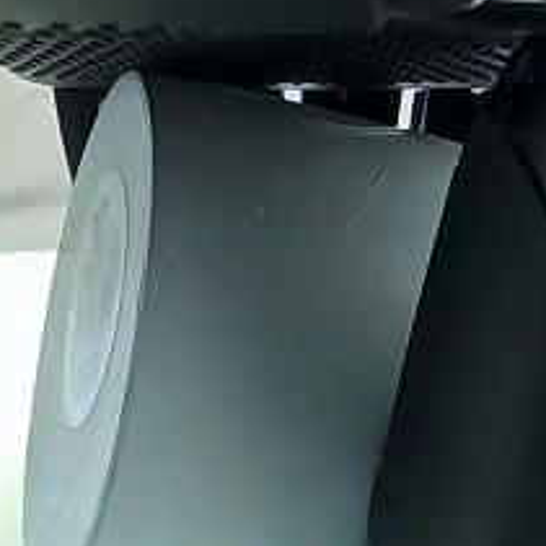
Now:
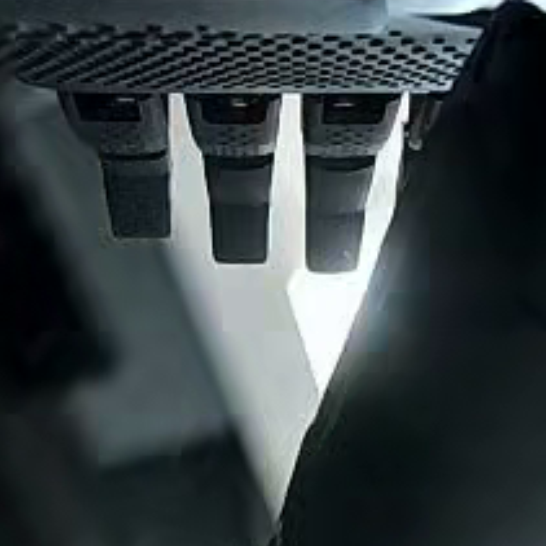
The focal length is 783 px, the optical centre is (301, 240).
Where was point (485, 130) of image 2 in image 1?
on the gripper
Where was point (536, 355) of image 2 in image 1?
on the gripper
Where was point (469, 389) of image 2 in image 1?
on the gripper
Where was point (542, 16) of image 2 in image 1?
on the gripper
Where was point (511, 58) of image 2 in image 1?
on the gripper
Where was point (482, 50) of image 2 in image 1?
on the gripper
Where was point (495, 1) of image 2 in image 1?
on the gripper
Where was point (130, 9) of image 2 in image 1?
on the gripper
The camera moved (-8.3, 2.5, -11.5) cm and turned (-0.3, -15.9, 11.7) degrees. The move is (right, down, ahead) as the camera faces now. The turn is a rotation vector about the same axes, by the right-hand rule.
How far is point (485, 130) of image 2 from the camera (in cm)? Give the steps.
Match in image 1: it moves with the camera, so can't triangulate
Depth ≈ 6.4 cm
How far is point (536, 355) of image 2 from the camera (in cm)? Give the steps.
Match in image 1: it moves with the camera, so can't triangulate
Depth ≈ 6.4 cm
